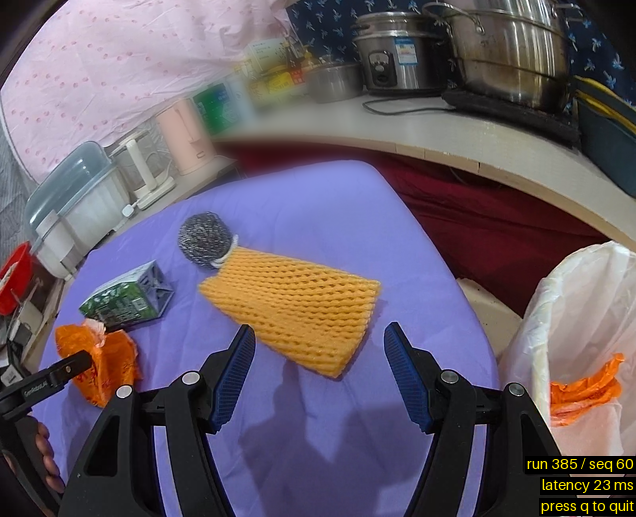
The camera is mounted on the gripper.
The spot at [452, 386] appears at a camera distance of 6.7 cm.
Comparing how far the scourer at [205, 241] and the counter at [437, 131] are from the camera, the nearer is the scourer.
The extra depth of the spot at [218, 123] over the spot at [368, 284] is 56.5 cm.
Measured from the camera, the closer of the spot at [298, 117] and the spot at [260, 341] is the spot at [260, 341].
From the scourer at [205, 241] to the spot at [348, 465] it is 21.4 cm.
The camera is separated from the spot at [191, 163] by 65.4 cm.
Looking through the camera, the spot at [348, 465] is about 10.0 cm away.
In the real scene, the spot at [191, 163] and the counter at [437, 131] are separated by 69.6 cm, point to point.
